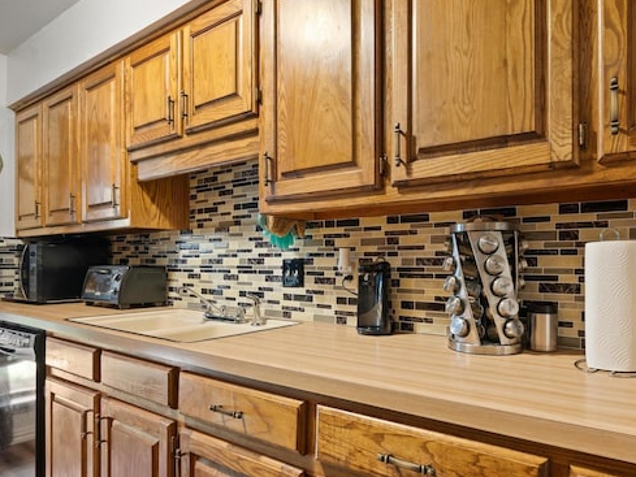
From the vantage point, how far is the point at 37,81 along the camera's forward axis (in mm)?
2766

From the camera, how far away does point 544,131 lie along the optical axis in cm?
99

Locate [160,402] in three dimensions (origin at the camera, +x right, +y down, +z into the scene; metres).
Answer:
(-0.46, 0.48, 1.36)

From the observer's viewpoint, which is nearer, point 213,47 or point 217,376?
point 217,376

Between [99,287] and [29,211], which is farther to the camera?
[29,211]

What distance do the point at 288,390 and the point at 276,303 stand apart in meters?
0.90

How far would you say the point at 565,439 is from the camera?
0.65m

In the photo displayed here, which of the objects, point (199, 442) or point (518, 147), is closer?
point (518, 147)

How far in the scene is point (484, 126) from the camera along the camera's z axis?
3.50 ft

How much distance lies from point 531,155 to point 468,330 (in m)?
0.47

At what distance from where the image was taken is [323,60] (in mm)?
1399

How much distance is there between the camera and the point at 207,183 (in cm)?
228

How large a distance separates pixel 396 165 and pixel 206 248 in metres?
1.32

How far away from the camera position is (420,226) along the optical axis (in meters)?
1.52

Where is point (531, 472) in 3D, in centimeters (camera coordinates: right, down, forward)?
(34, 37, 69)

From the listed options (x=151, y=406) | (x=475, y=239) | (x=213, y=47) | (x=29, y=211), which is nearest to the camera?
(x=475, y=239)

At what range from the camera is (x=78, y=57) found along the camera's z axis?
242cm

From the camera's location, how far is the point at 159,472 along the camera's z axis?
1358 millimetres

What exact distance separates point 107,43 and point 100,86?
0.21m

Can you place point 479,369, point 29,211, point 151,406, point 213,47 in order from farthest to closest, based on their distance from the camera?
point 29,211
point 213,47
point 151,406
point 479,369

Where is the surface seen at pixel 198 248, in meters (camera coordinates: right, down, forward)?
(-0.59, 0.06, 2.32)

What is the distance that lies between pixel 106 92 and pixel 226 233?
0.89m

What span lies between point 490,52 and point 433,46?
0.50 ft
